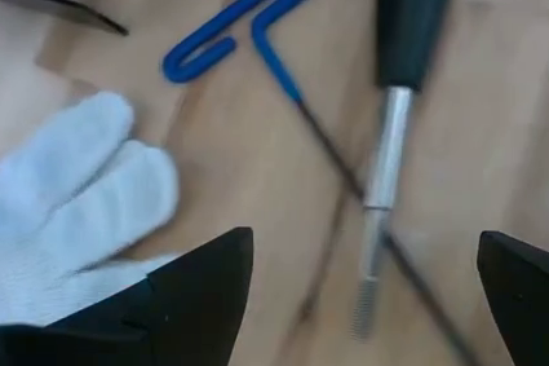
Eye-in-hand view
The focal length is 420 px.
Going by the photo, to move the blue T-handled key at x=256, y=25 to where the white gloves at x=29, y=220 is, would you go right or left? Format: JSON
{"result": "left"}
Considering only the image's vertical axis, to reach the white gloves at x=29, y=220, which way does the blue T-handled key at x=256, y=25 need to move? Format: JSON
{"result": "down"}
